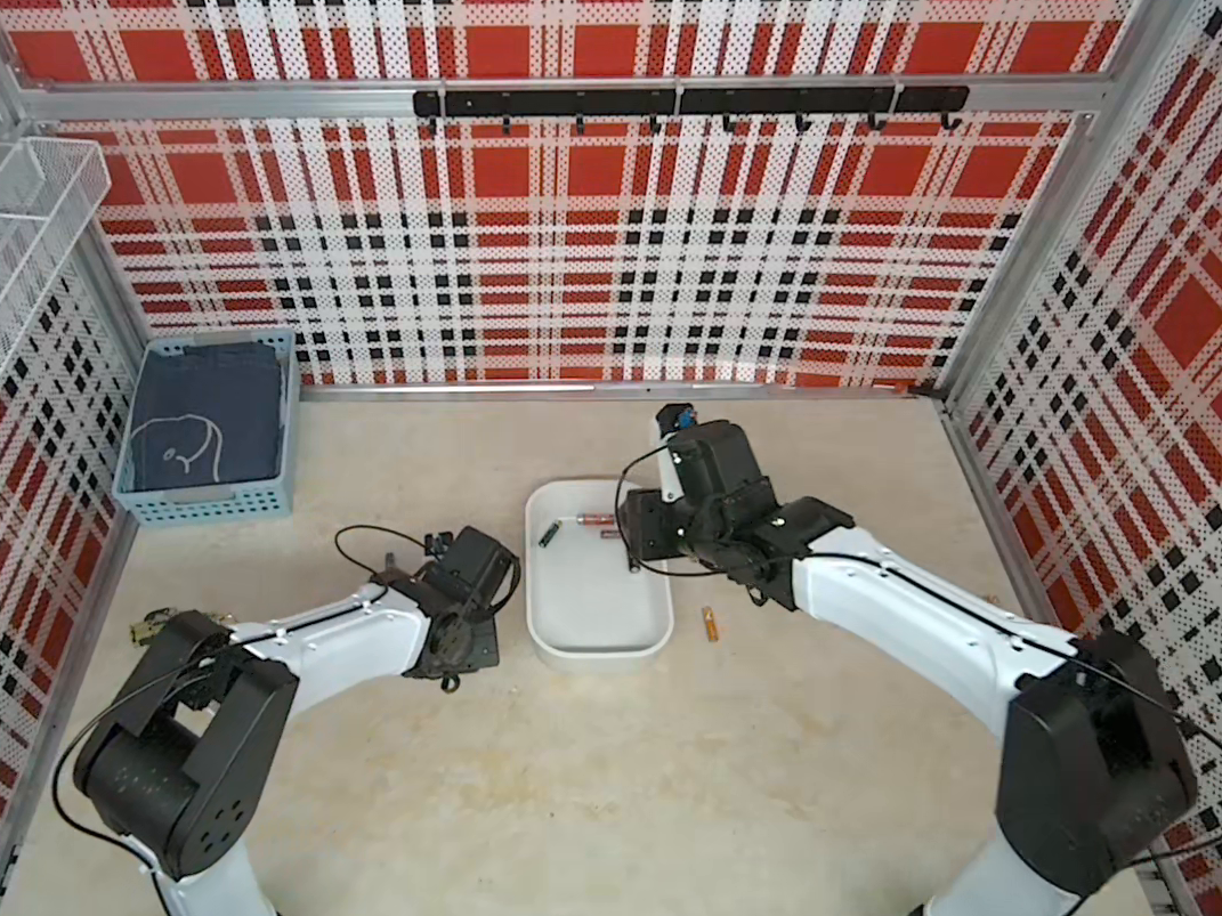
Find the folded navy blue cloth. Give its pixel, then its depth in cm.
(205, 414), 109.8 cm
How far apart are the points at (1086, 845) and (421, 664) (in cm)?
45.6
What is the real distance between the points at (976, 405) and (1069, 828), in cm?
91.3
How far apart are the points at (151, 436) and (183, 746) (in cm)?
67.7
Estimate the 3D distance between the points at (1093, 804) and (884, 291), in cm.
84.8
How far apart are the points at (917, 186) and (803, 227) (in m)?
0.139
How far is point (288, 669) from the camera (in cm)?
51.4
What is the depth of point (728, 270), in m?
1.146
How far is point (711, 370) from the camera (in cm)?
127.7
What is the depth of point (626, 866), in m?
0.818
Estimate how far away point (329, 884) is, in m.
0.824
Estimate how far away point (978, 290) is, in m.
1.145
